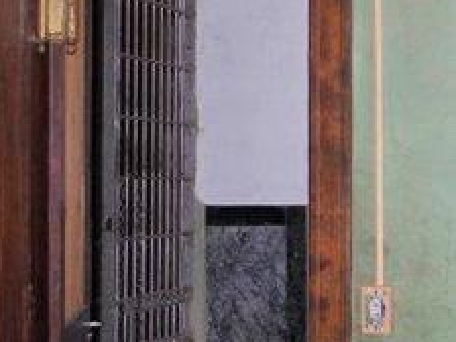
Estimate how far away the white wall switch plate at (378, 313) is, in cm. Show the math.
Opposite edges: (376, 286), (376, 335)
Physical size ≈ 12.5 cm
Size in the image = 335 - 286 = 49 px
Focal length ≈ 1130 px
Depth = focal length * physical size / size in the image = 1130 * 12.5 / 49 = 288.3 cm
